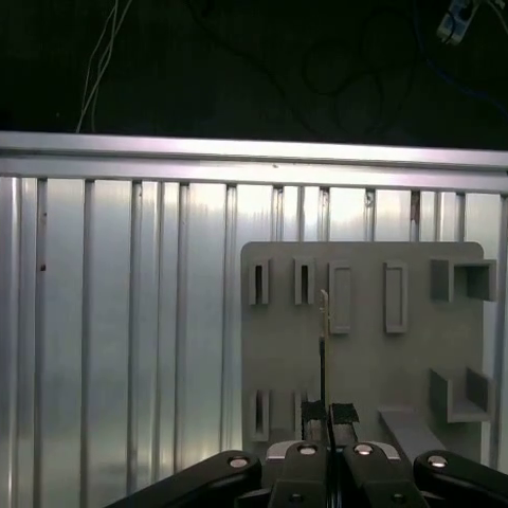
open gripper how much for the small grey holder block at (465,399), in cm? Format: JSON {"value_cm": 5.0}
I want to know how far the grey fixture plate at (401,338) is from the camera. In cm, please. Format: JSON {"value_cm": 35.7}
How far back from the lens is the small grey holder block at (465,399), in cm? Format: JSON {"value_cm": 35.2}
